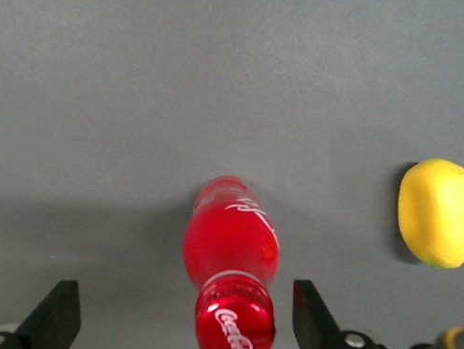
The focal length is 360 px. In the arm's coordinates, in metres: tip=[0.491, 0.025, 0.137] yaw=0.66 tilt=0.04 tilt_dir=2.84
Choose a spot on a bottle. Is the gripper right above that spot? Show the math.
Bottle: pixel (231, 241)
Spot straight below the gripper: (184, 274)
Error right in the picture: about 0.021 m
Error up in the picture: about 0.016 m
Picture right, in the arm's axes = (cos(yaw), sin(yaw)) = (cos(0.66), sin(0.66)) = (0.790, 0.613)
Picture up, in the arm's axes = (-sin(yaw), cos(yaw)) = (-0.613, 0.790)
Move = error right * picture right + error up * picture up = 0.021 * (0.790, 0.613) + 0.016 * (-0.613, 0.790) = (0.007, 0.026) m
New position = tip + move = (0.491, 0.025) + (0.007, 0.026) = (0.498, 0.051) m
Length of the move = sqrt(0.007^2 + 0.026^2) = 0.027 m
Lined up (within 0.02 m)? 0.027 >= 0.02, so no
